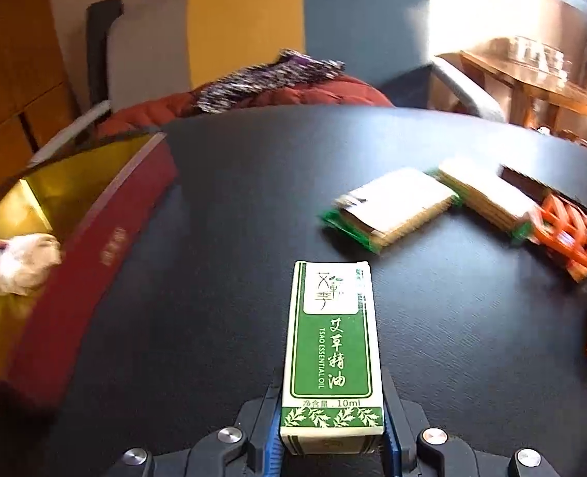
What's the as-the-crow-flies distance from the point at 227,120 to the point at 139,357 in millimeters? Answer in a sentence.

As the crow flies, the point at 227,120 to the point at 139,357 is 372 mm.

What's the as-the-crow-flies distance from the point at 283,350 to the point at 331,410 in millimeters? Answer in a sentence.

As the crow flies, the point at 283,350 to the point at 331,410 is 86 mm.

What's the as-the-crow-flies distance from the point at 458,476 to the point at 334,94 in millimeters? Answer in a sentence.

As the crow flies, the point at 458,476 to the point at 334,94 is 620 mm.

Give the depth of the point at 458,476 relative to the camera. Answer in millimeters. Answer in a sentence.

The depth of the point at 458,476 is 48 mm.

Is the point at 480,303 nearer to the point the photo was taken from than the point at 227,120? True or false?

true

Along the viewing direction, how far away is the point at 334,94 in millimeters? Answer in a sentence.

From the viewpoint of this photo, the point at 334,94 is 570 mm away.

